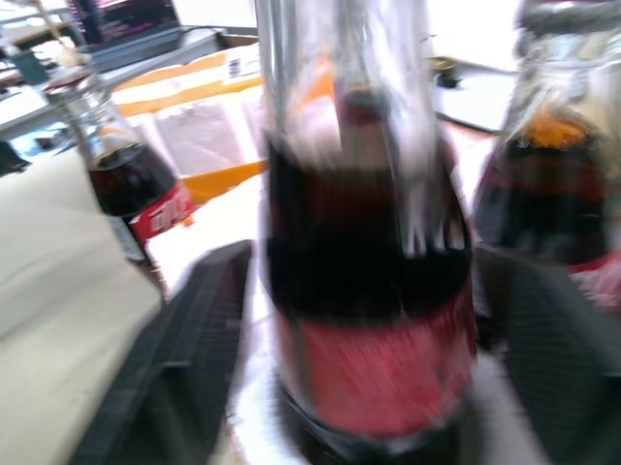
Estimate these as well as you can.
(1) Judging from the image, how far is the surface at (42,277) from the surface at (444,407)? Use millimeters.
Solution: roughly 409 millimeters
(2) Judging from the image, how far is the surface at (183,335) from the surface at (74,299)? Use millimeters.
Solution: roughly 327 millimeters
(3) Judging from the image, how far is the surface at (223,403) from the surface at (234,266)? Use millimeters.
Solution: roughly 27 millimeters
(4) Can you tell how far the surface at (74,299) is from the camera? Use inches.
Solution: It's roughly 13.1 inches from the lens.
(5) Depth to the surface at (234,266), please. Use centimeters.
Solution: 8.2 centimeters, roughly.
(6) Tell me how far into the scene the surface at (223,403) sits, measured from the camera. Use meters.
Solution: Its depth is about 0.070 meters.
